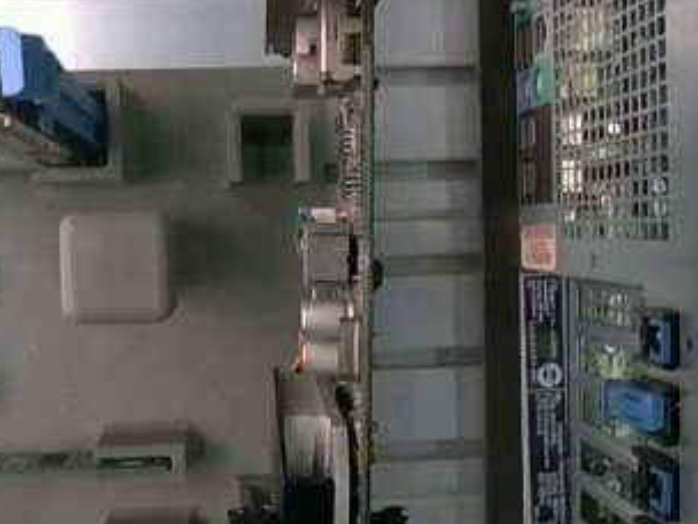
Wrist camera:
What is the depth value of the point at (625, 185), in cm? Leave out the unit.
27.8
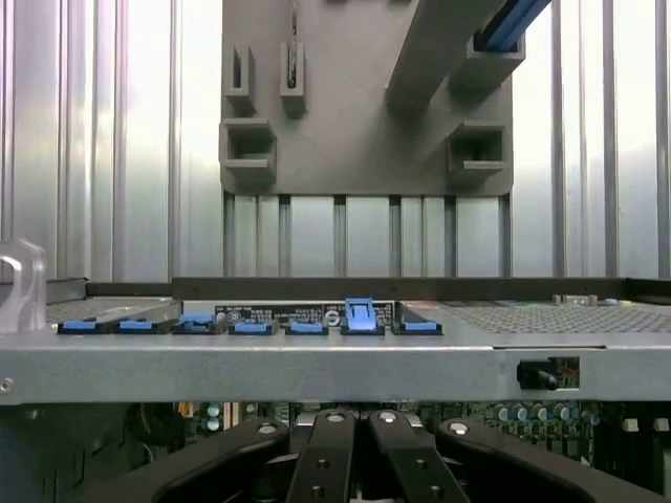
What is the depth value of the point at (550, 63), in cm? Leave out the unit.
30.5
